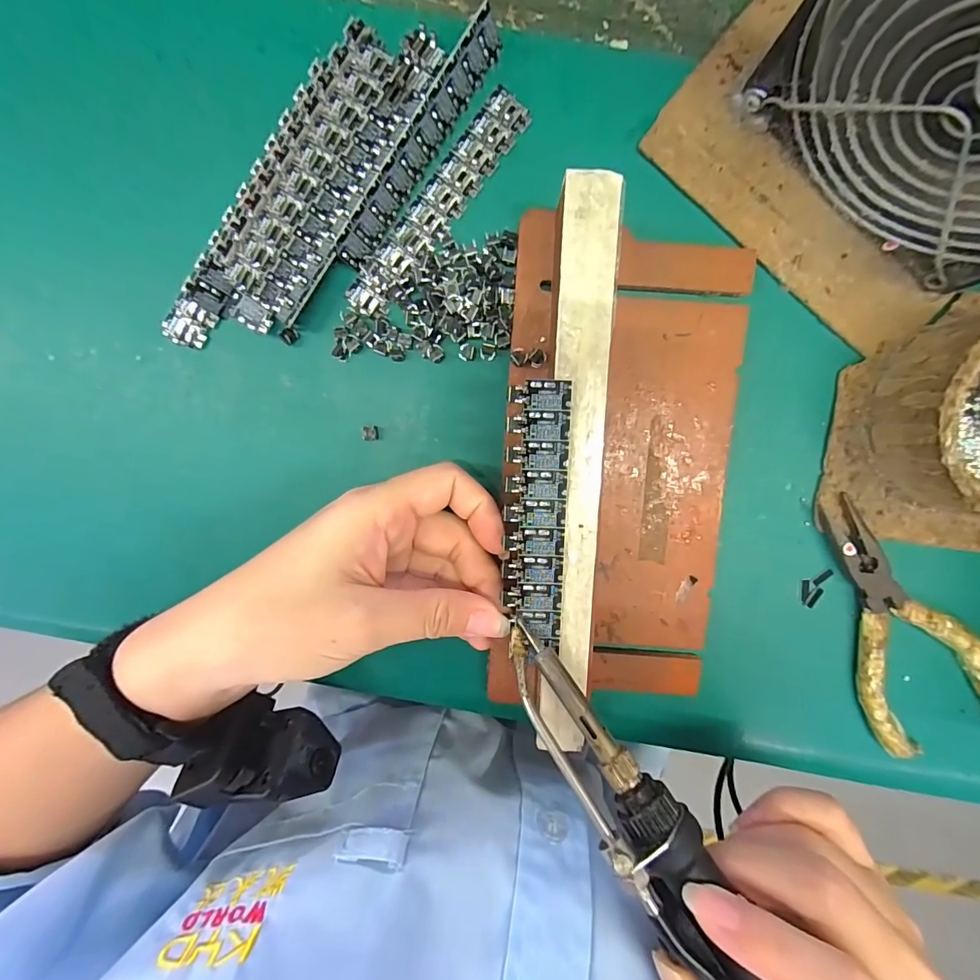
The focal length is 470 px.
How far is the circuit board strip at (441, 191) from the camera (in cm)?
20.1
